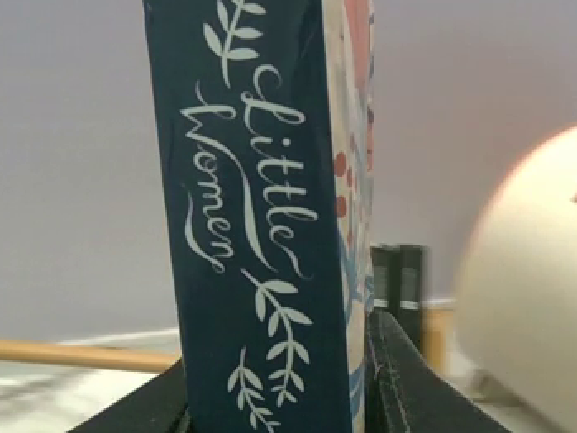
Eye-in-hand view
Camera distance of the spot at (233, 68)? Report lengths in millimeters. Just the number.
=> 81
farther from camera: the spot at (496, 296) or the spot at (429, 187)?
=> spot at (429, 187)
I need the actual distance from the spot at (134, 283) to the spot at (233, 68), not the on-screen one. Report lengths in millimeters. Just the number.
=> 652
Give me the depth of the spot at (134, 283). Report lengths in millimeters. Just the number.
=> 711
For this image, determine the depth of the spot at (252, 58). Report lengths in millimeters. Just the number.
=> 80
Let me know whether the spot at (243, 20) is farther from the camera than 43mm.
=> yep
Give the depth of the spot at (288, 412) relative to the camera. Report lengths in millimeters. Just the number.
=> 89
